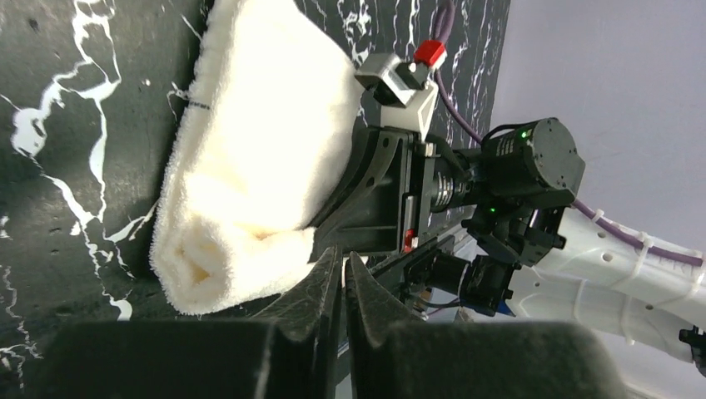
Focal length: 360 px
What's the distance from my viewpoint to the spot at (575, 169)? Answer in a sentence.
The spot at (575, 169) is at a depth of 11 in.
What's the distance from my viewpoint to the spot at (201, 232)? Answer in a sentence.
The spot at (201, 232) is at a depth of 8 in.
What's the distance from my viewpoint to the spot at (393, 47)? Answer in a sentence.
The spot at (393, 47) is at a depth of 15 in.
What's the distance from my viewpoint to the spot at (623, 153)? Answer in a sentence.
The spot at (623, 153) is at a depth of 26 in.
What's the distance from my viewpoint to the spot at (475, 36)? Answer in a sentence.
The spot at (475, 36) is at a depth of 22 in.
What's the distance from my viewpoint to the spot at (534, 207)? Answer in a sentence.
The spot at (534, 207) is at a depth of 12 in.
